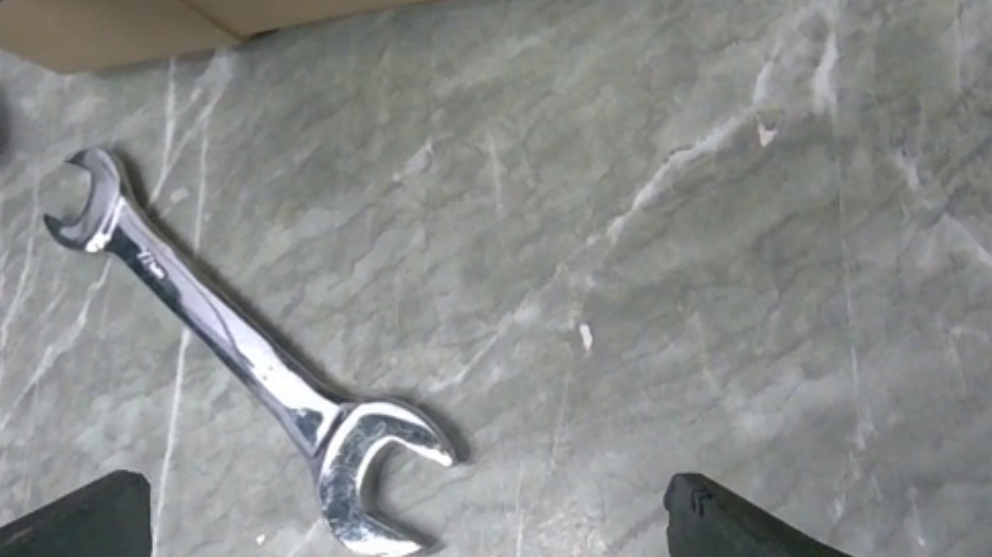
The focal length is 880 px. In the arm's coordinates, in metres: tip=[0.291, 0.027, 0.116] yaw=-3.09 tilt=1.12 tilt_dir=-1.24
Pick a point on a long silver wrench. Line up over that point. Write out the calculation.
Long silver wrench: pixel (242, 350)
Spot straight below the gripper: (612, 505)
Error right in the picture ≈ -0.127 m
Error up in the picture ≈ 0.054 m
Picture right, in the arm's axes = (cos(yaw), sin(yaw)) = (cos(-3.09), sin(-3.09)) = (-0.999, -0.052)
Picture up, in the arm's axes = (-sin(yaw), cos(yaw)) = (0.052, -0.999)
Move = error right · picture right + error up · picture up = -0.127 · (-0.999, -0.052) + 0.054 · (0.052, -0.999) = (0.130, -0.047) m
New position = tip + move = (0.291, 0.027) + (0.130, -0.047) = (0.421, -0.020) m
Distance to move = √(0.130² + (-0.047)²) = 0.138 m
Lined up to begin with (within 0.02 m)? 0.138 ≥ 0.02, so no
